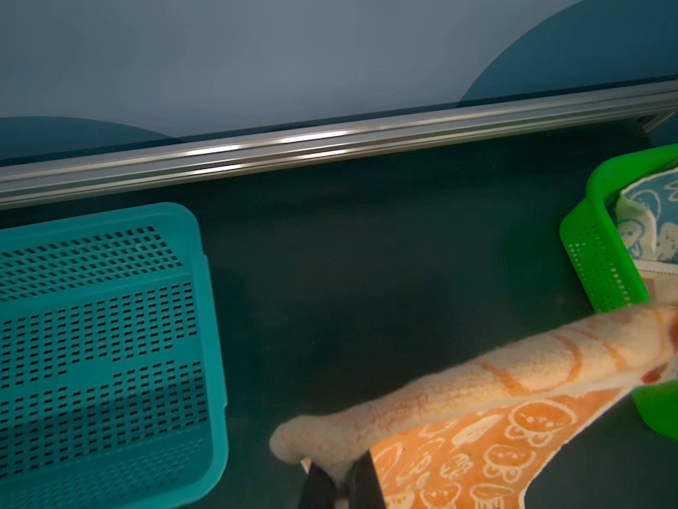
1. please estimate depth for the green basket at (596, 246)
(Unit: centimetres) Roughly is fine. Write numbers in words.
Thirty-eight centimetres
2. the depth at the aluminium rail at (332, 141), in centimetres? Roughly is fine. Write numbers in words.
Thirty-nine centimetres
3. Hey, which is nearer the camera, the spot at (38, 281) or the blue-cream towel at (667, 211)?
The spot at (38, 281)
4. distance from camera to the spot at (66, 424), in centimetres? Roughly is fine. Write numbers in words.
Thirty-two centimetres
